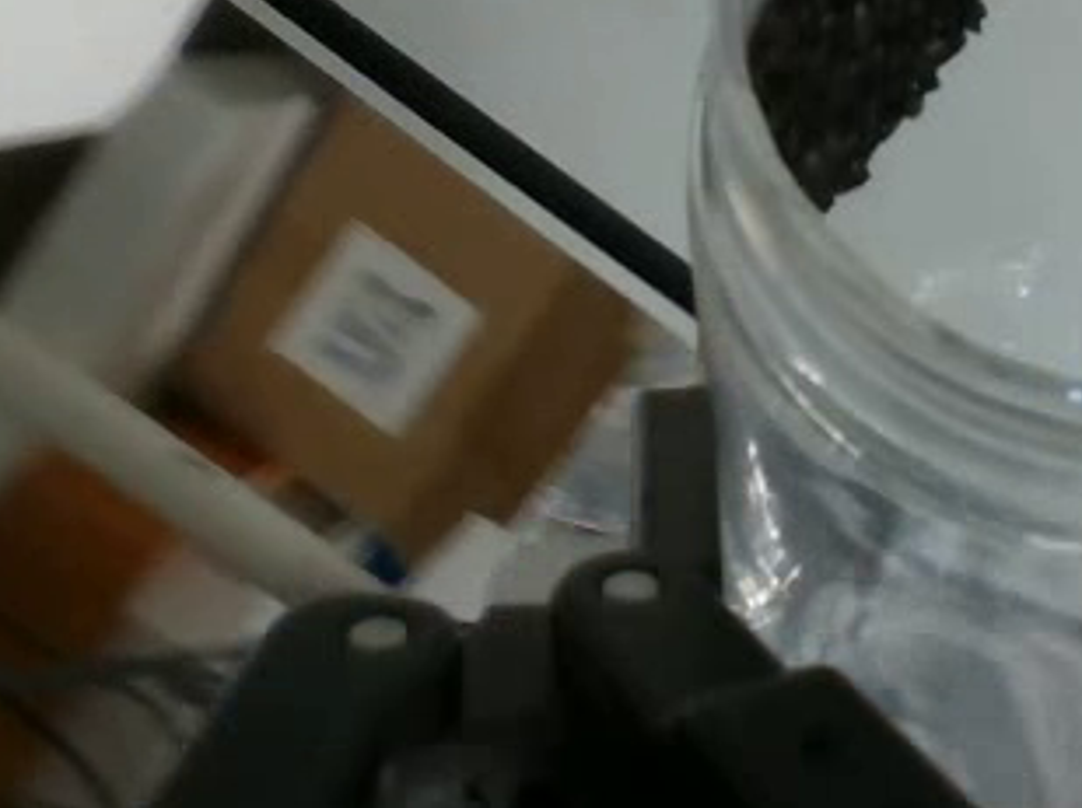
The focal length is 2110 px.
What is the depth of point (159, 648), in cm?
122.3
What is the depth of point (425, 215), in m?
1.295
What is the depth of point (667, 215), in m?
1.089
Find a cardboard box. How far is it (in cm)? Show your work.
Position in the image: (411, 348)
Edges: (257, 239), (559, 455)
Apparent size = √((559 − 257)² + (455 − 239)²) = 371 px
True size ≈ 23.2 cm
Distance from the camera = focal length × true size / apparent size = 2110 × 23.2 / 371 = 131.9 cm
